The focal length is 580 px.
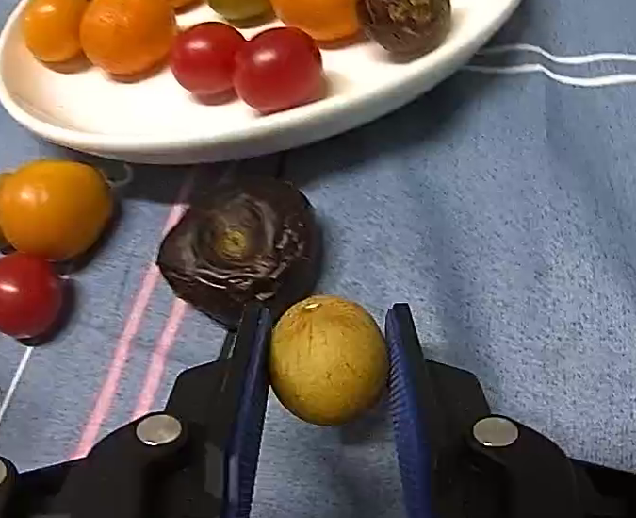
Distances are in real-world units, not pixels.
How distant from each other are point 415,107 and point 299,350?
4.81 inches

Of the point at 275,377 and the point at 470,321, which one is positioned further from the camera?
the point at 470,321

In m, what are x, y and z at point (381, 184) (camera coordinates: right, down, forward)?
(0.020, -0.024, 0.185)

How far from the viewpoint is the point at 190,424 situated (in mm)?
87

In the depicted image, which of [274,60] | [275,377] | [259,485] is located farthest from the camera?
[274,60]

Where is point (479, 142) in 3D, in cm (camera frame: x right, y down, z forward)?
(5.4, -3.8, 18.7)

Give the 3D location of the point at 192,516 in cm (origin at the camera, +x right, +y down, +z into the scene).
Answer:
(-1.7, 3.5, 7.2)

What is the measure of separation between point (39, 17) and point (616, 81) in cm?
25.1

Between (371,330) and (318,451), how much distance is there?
44 millimetres

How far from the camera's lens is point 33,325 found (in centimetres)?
17.1

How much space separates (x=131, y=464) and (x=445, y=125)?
158mm

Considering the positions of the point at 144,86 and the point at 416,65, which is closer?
the point at 416,65

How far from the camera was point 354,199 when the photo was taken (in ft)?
0.604

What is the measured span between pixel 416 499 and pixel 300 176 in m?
0.134

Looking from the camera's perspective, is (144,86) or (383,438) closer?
(383,438)

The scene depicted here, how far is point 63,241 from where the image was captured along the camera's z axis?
182 mm

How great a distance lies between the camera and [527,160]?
0.583 feet

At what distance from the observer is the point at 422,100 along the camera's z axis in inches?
8.03

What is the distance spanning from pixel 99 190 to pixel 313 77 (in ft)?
0.275

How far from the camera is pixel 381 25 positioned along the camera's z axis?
0.198 meters

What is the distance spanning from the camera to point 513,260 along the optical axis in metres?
0.159

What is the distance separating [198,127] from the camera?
8.38 inches

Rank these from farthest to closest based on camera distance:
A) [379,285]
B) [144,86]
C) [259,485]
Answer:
1. [144,86]
2. [379,285]
3. [259,485]
